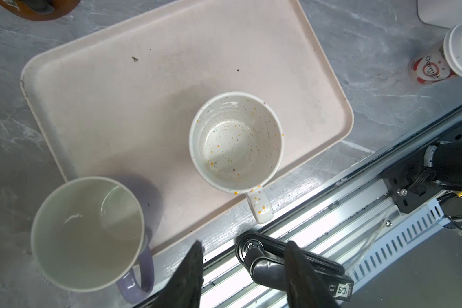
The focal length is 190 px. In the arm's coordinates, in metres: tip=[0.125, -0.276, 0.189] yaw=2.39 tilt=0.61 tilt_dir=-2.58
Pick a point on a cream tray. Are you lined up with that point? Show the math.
Cream tray: pixel (168, 62)
Where the gripper would land, going straight down: (219, 198)
Error right in the image ≈ -0.073 m
Error up in the image ≈ 0.175 m
Image right, in the arm's axes = (cos(yaw), sin(yaw)) = (cos(2.39), sin(2.39)) = (-0.731, 0.683)
Image up, in the arm's axes = (-sin(yaw), cos(yaw)) = (-0.683, -0.731)
Move = error right * image right + error up * image up = -0.073 * (-0.731, 0.683) + 0.175 * (-0.683, -0.731) = (-0.066, -0.178) m
Target = tip + move = (0.125, -0.276) + (-0.066, -0.178) = (0.059, -0.454) m
Length of the move = sqrt((-0.066)^2 + (-0.178)^2) = 0.190 m
Lined up (within 0.02 m)? 0.190 >= 0.02, so no
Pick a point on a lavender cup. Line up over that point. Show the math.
Lavender cup: pixel (88, 233)
Where the gripper would land, going straight down: (219, 198)
Error right in the image ≈ -0.142 m
Error up in the image ≈ -0.026 m
Image right, in the arm's axes = (cos(yaw), sin(yaw)) = (cos(2.39), sin(2.39)) = (-0.731, 0.683)
Image up, in the arm's axes = (-sin(yaw), cos(yaw)) = (-0.683, -0.731)
Move = error right * image right + error up * image up = -0.142 * (-0.731, 0.683) + (-0.026) * (-0.683, -0.731) = (0.122, -0.078) m
Target = tip + move = (0.125, -0.276) + (0.122, -0.078) = (0.247, -0.354) m
Length of the move = sqrt(0.122^2 + (-0.078)^2) = 0.145 m
Lined up already (within 0.02 m)? 0.145 >= 0.02, so no
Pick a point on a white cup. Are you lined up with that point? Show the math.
White cup: pixel (236, 141)
Where the gripper would land, going straight down: (219, 198)
Error right in the image ≈ 0.021 m
Error up in the image ≈ 0.073 m
Image right, in the arm's axes = (cos(yaw), sin(yaw)) = (cos(2.39), sin(2.39)) = (-0.731, 0.683)
Image up, in the arm's axes = (-sin(yaw), cos(yaw)) = (-0.683, -0.731)
Move = error right * image right + error up * image up = 0.021 * (-0.731, 0.683) + 0.073 * (-0.683, -0.731) = (-0.065, -0.039) m
Target = tip + move = (0.125, -0.276) + (-0.065, -0.039) = (0.060, -0.315) m
Length of the move = sqrt((-0.065)^2 + (-0.039)^2) = 0.076 m
Lined up (within 0.02 m)? 0.076 >= 0.02, so no
